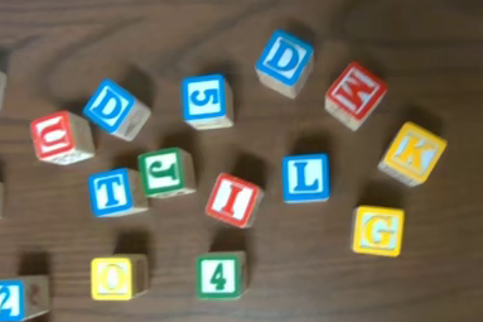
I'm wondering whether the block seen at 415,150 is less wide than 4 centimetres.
yes

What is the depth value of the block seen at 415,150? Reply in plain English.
Looking through the camera, the block seen at 415,150 is about 26.5 centimetres away.

